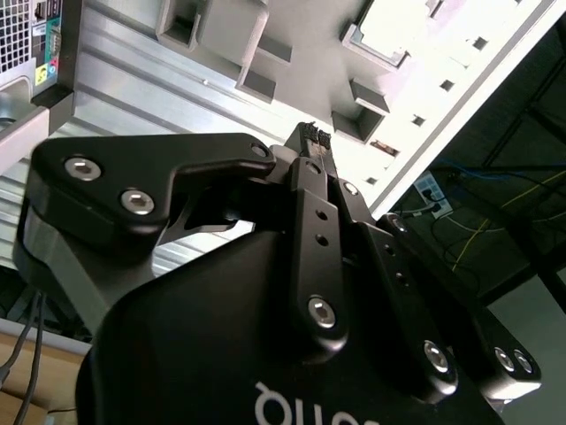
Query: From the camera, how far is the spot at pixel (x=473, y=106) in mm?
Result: 329 mm.
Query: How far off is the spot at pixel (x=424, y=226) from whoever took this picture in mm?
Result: 1479 mm.
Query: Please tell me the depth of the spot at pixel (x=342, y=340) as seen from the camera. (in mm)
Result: 68 mm.
